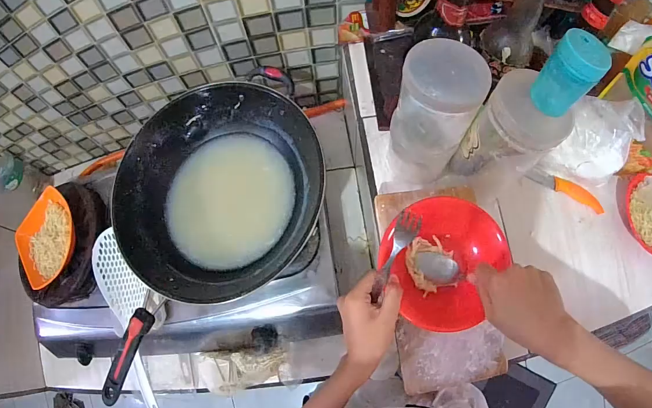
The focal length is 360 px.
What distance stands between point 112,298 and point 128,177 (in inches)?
8.13

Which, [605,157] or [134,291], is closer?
[605,157]

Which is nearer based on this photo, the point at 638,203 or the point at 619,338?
the point at 638,203

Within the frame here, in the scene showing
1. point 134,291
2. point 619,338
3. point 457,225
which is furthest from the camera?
point 619,338

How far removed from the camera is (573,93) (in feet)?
0.840

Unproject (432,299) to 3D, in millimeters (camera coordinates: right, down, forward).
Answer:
(118, 107, 380)

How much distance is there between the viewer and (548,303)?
27.9cm

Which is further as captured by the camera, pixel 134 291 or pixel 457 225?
pixel 134 291

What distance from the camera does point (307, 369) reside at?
0.589 meters

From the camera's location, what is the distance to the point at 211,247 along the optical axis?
1.756 feet

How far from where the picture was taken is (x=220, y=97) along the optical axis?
1.886 ft

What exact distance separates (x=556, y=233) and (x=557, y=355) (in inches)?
10.75

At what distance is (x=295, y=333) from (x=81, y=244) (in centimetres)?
45.0

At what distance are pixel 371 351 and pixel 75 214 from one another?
62.2cm

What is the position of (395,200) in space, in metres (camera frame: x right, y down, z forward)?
(0.086, -0.005, 0.440)

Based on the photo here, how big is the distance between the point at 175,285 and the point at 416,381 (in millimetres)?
354

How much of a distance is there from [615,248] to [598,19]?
0.379m

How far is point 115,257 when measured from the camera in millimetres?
556

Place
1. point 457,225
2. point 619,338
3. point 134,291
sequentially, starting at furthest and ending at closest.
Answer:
point 619,338 > point 134,291 > point 457,225

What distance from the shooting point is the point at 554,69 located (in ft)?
0.825

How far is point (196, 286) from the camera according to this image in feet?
1.599

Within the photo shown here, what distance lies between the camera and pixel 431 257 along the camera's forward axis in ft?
1.263

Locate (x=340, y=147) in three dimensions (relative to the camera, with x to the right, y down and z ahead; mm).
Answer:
(28, -116, 734)
